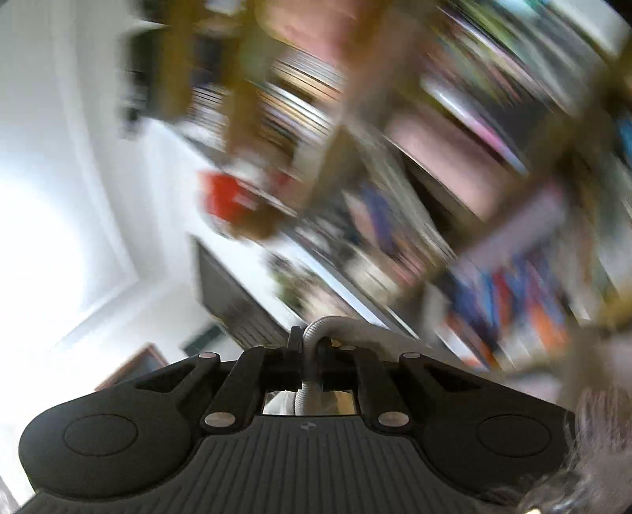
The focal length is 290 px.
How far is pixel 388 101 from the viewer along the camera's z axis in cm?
39.7

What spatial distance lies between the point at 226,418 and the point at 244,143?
0.726 m

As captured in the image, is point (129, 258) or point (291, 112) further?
point (129, 258)

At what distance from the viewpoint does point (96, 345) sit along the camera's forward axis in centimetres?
250.6

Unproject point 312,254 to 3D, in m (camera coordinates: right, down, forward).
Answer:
(0.016, -0.019, 0.684)

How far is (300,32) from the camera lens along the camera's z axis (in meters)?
0.349

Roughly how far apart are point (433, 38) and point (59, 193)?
2186 millimetres

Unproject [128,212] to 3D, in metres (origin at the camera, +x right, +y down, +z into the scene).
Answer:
(-1.378, -0.392, 1.984)

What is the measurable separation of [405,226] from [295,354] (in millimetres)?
520

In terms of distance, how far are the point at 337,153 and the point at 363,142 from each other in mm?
93

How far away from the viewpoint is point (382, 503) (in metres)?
0.033

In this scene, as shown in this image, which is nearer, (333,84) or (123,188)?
(333,84)

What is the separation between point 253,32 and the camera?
464 millimetres

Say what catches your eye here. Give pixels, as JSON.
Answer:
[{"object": "dark screen", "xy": [233, 301]}, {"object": "ribbed cream hem", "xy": [348, 326]}]

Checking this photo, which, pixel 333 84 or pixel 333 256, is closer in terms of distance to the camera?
pixel 333 84

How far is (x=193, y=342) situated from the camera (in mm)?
2795

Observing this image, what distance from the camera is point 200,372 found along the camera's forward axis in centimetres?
7.5

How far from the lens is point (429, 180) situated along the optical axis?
41.2 cm
